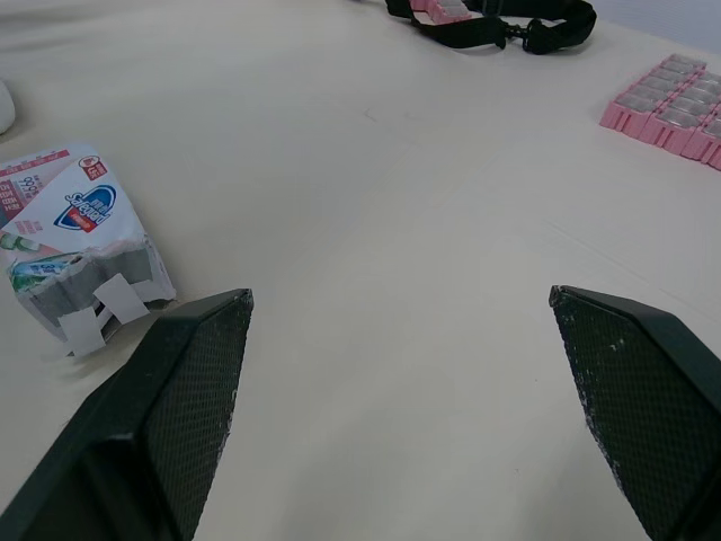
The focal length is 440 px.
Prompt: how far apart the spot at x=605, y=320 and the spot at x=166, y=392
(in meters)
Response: 0.075 meters

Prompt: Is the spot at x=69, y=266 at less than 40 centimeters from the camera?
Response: Yes

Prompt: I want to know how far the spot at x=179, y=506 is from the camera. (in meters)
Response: 0.065 meters

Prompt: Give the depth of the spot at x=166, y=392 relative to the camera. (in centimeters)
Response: 6.0 centimeters

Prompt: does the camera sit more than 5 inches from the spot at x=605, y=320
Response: No

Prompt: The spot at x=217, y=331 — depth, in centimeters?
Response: 8.0 centimeters

